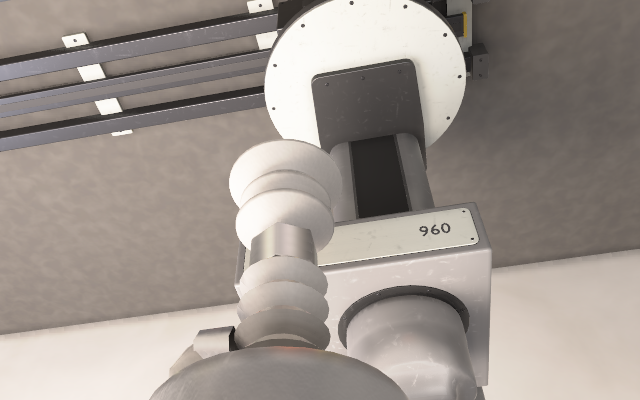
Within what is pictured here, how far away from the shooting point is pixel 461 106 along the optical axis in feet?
5.07

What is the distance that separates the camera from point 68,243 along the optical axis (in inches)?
73.25

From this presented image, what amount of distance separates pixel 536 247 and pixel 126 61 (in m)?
1.42

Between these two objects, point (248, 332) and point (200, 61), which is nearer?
point (248, 332)

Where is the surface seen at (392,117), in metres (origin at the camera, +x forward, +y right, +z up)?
(1.245, 0.160, 0.182)

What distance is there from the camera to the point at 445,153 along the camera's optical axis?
1651 mm

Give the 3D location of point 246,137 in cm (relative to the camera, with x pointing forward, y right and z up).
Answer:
(159.5, -20.8, 17.6)

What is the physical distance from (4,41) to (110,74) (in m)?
0.25

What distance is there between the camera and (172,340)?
2.02 meters

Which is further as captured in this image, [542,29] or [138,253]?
[138,253]

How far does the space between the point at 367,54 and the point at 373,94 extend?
0.09m

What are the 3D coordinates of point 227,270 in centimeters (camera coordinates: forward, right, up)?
(196.9, -32.2, -24.6)

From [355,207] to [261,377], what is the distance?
1.06 metres

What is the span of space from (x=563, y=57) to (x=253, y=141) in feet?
2.80

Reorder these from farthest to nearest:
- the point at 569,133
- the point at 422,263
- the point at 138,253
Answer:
the point at 138,253 > the point at 569,133 > the point at 422,263

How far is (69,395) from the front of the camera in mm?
1925

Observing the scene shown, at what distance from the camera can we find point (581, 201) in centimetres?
179.2

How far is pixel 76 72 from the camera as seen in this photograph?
1447 mm

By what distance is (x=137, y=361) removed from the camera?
197.8 cm

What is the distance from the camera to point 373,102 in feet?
4.00

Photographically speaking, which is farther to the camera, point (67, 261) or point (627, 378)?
point (67, 261)

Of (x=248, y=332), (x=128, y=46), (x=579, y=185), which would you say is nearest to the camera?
(x=248, y=332)

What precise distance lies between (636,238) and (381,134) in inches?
45.79
